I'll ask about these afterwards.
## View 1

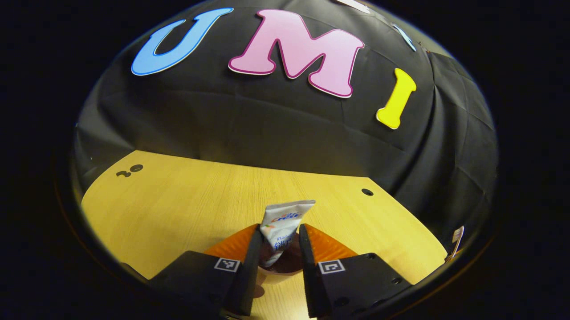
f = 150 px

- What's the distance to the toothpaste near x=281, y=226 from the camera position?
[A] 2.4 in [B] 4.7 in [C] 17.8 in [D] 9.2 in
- [B]
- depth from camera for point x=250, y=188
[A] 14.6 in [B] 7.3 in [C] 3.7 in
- [A]
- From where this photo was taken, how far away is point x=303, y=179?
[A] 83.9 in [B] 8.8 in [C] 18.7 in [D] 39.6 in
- [C]
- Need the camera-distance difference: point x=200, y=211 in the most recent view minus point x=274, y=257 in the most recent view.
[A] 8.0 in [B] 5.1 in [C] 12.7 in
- [B]
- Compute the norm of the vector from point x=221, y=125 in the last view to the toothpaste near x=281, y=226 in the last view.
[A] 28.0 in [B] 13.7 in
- [B]
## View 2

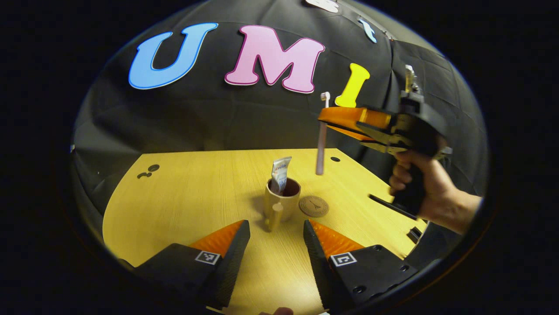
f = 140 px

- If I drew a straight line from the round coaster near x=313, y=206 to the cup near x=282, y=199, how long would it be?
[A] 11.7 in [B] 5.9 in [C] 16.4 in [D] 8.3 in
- [B]
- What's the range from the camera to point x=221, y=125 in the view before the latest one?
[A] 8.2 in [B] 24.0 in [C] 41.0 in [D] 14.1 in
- [D]
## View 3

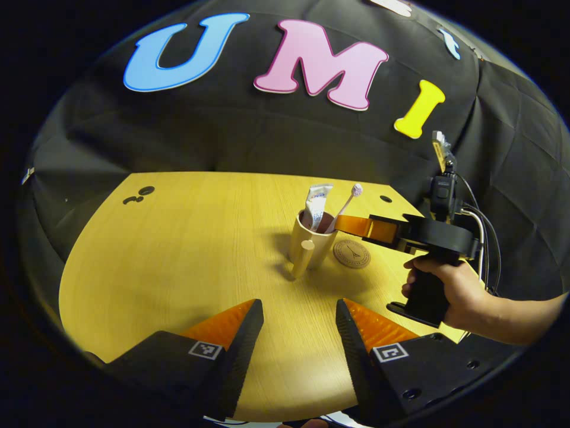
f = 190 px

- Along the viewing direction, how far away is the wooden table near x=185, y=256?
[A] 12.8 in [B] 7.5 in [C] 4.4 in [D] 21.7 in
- [A]
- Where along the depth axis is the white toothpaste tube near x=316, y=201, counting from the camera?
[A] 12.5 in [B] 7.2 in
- [A]
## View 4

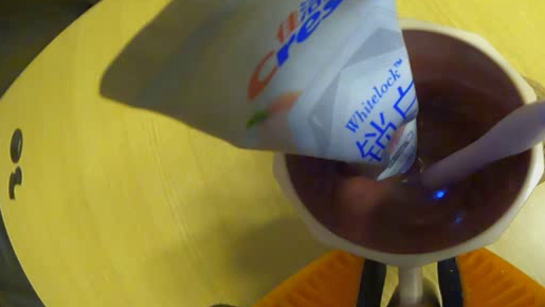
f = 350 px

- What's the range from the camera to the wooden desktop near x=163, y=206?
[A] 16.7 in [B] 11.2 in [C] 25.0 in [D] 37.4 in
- [B]
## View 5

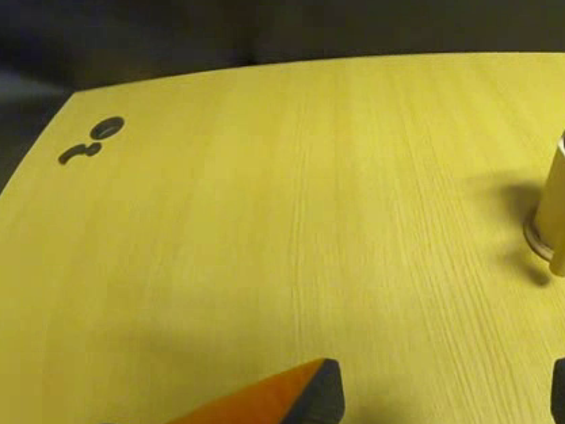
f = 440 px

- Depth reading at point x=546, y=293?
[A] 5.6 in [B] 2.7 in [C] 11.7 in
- [C]
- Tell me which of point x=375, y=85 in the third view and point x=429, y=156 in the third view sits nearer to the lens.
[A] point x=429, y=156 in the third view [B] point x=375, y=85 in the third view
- [B]
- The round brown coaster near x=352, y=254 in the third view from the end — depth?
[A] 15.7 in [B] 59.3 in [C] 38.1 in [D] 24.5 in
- [A]
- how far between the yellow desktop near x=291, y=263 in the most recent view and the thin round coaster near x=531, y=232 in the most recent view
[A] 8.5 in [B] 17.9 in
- [A]
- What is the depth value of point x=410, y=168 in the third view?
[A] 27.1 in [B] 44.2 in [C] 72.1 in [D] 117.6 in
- [A]
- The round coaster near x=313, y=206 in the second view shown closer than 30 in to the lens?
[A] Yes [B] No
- [A]
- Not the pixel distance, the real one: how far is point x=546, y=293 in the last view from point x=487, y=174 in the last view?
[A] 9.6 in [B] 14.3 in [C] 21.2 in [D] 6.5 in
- [D]
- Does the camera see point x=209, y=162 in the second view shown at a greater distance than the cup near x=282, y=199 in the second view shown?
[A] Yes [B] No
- [A]
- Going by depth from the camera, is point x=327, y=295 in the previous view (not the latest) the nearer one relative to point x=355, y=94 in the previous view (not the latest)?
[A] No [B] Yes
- [A]
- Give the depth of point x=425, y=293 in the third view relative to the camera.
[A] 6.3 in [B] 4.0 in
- [A]
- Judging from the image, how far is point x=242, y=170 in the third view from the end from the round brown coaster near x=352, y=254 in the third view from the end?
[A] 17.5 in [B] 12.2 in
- [A]
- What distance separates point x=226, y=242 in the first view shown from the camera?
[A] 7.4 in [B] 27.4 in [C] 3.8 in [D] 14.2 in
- [C]
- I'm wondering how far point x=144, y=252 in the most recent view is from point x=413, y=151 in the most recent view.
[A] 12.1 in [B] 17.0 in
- [A]
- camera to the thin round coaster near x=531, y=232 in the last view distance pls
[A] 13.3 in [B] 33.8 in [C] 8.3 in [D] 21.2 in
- [A]
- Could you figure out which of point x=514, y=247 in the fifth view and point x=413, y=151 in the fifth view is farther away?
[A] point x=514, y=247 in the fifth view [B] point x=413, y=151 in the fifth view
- [B]
